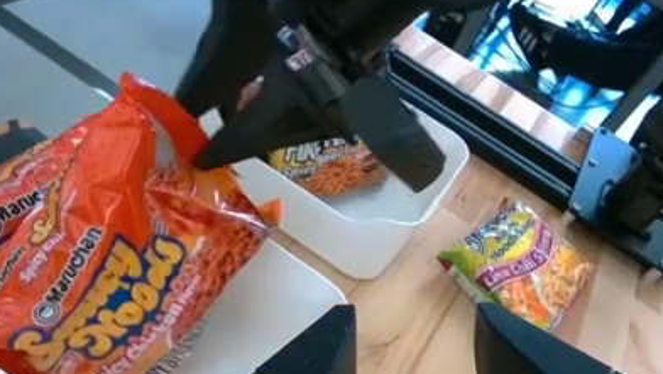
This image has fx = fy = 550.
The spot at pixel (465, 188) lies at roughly 57.0 cm from the camera.
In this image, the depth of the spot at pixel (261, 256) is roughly 34.7 cm.
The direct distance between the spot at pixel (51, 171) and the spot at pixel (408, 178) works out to 18.8 cm.
